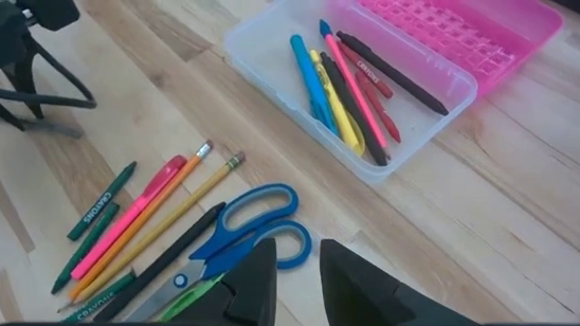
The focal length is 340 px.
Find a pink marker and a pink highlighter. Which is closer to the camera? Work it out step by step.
Pink marker: at (324, 26), depth ≈ 37.0 cm
Pink highlighter: at (176, 163), depth ≈ 31.5 cm
Compare the depths: 31.5 < 37.0
Closer: pink highlighter
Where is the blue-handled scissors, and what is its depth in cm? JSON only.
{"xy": [230, 243], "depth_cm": 27.9}
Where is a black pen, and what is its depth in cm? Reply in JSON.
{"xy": [362, 49], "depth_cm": 35.3}
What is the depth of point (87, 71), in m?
0.389
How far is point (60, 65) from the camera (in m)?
0.364
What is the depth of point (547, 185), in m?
0.289
